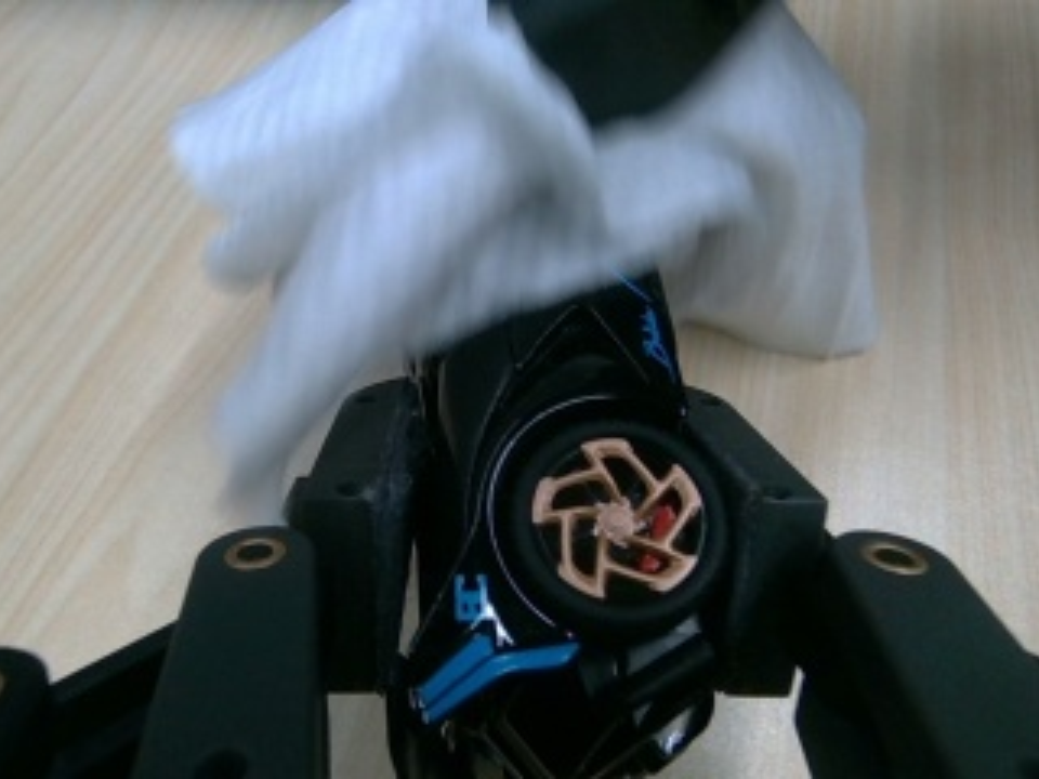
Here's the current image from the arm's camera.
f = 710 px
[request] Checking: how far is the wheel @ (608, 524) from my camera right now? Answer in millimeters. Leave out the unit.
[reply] 74
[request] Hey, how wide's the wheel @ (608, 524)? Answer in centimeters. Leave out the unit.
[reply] 2.4
